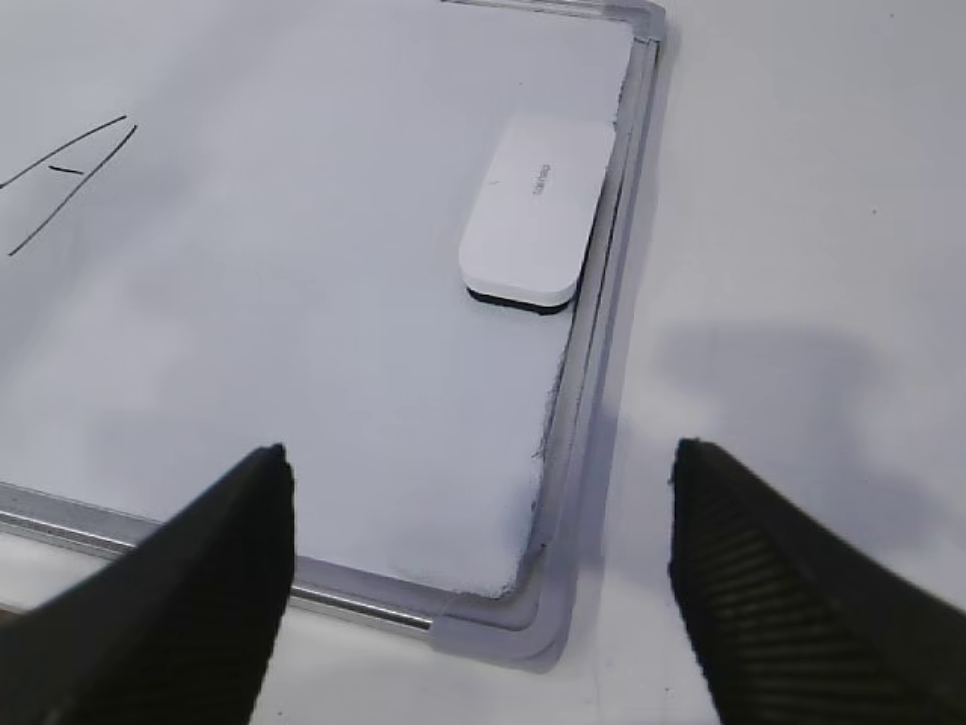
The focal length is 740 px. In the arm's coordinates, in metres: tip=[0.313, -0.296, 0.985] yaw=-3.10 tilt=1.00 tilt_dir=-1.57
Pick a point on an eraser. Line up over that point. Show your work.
Eraser: pixel (535, 213)
Where the gripper would land: (441, 678)
Offset right in the image: about 0.046 m
Offset up in the image: about 0.212 m
Image right, in the arm's axes = (cos(yaw), sin(yaw)) = (cos(-3.10), sin(-3.10)) = (-0.999, -0.042)
Image up, in the arm's axes = (-sin(yaw), cos(yaw)) = (0.042, -0.999)
Move = offset right * image right + offset up * image up = 0.046 * (-0.999, -0.042) + 0.212 * (0.042, -0.999) = (-0.037, -0.214) m
Goal = tip + move = (0.313, -0.296) + (-0.037, -0.214) = (0.276, -0.510) m
Length of the move = sqrt((-0.037)^2 + (-0.214)^2) = 0.217 m
Lined up before the move (within 0.02 m)? 0.217 >= 0.02, so no
